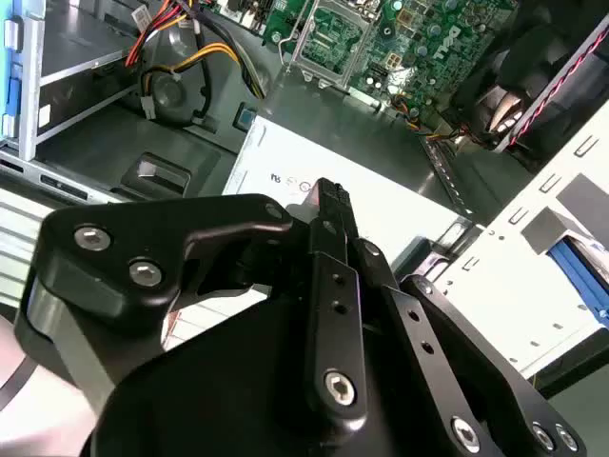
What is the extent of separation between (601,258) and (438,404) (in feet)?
1.227

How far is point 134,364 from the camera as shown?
6.7 centimetres

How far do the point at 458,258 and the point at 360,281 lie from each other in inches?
5.07

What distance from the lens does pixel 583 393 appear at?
167.0 centimetres

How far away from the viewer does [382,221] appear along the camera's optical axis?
0.223 metres

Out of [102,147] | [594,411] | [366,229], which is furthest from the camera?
[594,411]

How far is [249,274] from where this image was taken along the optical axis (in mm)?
110

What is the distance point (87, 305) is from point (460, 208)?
208mm

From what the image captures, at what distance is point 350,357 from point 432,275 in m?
0.170

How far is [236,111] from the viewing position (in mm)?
341

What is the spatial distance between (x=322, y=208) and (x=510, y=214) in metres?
0.120

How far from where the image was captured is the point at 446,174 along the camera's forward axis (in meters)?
0.270

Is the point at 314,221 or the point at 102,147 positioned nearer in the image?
the point at 314,221

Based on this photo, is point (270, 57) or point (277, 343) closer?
point (277, 343)

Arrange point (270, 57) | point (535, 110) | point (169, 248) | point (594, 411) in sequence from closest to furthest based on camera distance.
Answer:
point (169, 248)
point (535, 110)
point (270, 57)
point (594, 411)

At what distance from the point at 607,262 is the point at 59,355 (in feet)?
1.395

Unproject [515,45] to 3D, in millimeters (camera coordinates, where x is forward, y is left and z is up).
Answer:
(217, -124, 106)

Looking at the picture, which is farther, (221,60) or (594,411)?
(594,411)

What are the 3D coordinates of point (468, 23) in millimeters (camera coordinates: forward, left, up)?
(282, -125, 154)

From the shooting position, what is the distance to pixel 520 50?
0.695 ft

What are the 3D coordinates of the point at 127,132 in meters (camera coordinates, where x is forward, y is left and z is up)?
(0.311, 0.147, 0.078)

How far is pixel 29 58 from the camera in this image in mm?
178

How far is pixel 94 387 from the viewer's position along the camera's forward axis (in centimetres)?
6.7
